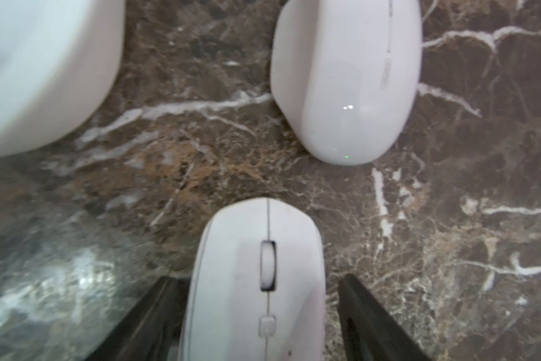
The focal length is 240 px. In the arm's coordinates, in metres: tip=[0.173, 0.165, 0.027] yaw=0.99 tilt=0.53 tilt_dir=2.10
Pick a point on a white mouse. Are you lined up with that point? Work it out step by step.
White mouse: pixel (247, 329)
Going straight down, the gripper lands at: (255, 290)
Error right in the image: about -0.005 m
Error up in the image: about -0.009 m
Image right, in the arm's axes = (cos(yaw), sin(yaw)) = (cos(0.99), sin(0.99)) = (0.549, 0.836)
Image up, in the arm's axes = (-sin(yaw), cos(yaw)) = (-0.836, 0.549)
Move = error right * image right + error up * image up = -0.005 * (0.549, 0.836) + (-0.009) * (-0.836, 0.549) = (0.005, -0.009) m
Goal = tip + move = (0.173, 0.165) + (0.005, -0.009) = (0.178, 0.156) m
Length of the move = sqrt(0.005^2 + (-0.009)^2) = 0.010 m
Lined up (within 0.02 m)? 0.010 < 0.02, so yes
